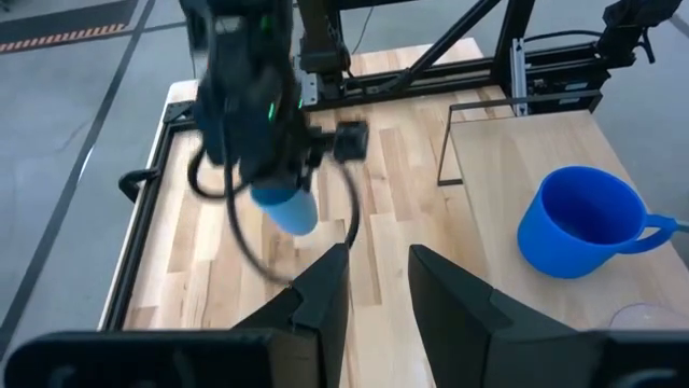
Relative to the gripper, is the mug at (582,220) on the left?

no

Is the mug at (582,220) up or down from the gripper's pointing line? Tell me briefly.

Go down.

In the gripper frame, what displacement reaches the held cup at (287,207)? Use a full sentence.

Move the gripper 0.088 meters left, 0.108 meters down and 0.319 meters forward.

